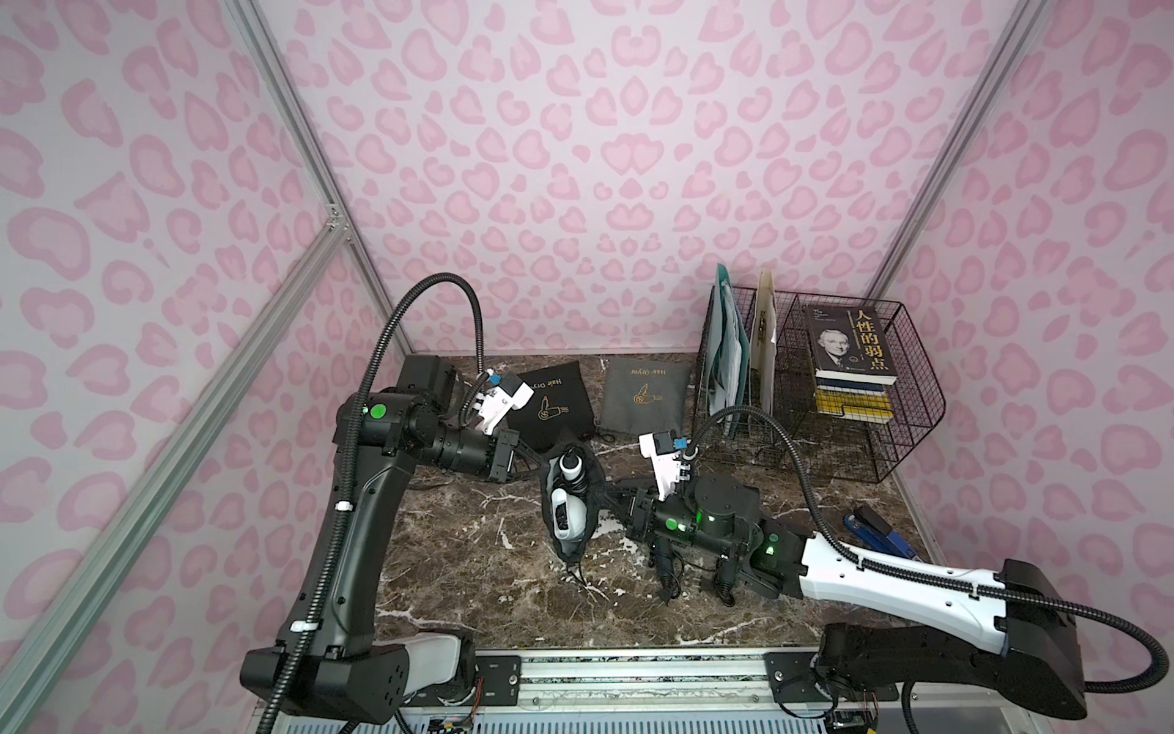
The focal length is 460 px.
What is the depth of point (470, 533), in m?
0.922
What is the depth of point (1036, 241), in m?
0.730
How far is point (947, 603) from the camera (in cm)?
44.4
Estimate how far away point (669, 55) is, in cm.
77.8
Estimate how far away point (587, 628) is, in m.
0.805
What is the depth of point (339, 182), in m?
0.918
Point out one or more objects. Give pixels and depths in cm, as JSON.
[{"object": "black portrait book", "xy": [852, 344], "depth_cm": 93.6}, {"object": "yellow striped book", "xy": [871, 400], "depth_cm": 96.0}, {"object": "black wire file rack", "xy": [833, 382], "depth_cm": 92.0}, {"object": "grey hair dryer pouch", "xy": [641, 397], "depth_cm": 113.6}]
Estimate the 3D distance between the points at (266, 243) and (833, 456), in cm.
118.1
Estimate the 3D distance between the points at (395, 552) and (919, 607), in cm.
85.7
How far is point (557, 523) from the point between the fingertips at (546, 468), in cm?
8.7
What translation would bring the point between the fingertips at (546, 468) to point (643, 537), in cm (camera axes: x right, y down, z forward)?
13.1, 8.1, -5.5
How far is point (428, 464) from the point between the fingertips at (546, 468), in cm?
16.4
